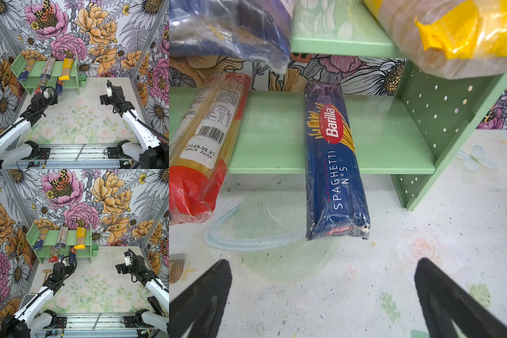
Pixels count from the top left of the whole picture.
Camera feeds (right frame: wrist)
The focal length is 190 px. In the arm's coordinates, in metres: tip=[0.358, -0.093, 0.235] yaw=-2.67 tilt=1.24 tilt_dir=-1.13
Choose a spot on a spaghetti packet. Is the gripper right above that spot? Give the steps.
Spaghetti packet: at (335, 164)
Going straight down, the gripper lands at: (310, 329)
Error right in the picture ≈ 0.018 m
Error up in the picture ≈ 0.117 m
Picture right, in the arm's axes = (cos(yaw), sin(yaw)) = (cos(-2.67), sin(-2.67)) = (-0.891, -0.454)
Picture up, in the arm's axes = (-sin(yaw), cos(yaw)) = (0.454, -0.891)
Move = error right · picture right + error up · picture up = 0.018 · (-0.891, -0.454) + 0.117 · (0.454, -0.891) = (0.037, -0.112) m
Goal = tip + move = (0.358, -0.093) + (0.037, -0.112) = (0.395, -0.205) m
Length of the move = √(0.037² + (-0.112)²) = 0.118 m
Lined up (within 0.02 m)? 0.118 ≥ 0.02, so no
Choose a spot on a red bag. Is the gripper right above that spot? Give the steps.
Red bag: at (198, 146)
Going straight down, the gripper lands at: (310, 329)
Error right in the picture ≈ -0.137 m
Error up in the picture ≈ 0.136 m
Picture right, in the arm's axes = (cos(yaw), sin(yaw)) = (cos(-2.67), sin(-2.67)) = (-0.891, -0.454)
Picture up, in the arm's axes = (-sin(yaw), cos(yaw)) = (0.454, -0.891)
Move = error right · picture right + error up · picture up = -0.137 · (-0.891, -0.454) + 0.136 · (0.454, -0.891) = (0.184, -0.059) m
Goal = tip + move = (0.358, -0.093) + (0.184, -0.059) = (0.542, -0.152) m
Length of the move = √(0.184² + (-0.059)²) = 0.193 m
Lined up (within 0.02 m)? 0.193 ≥ 0.02, so no
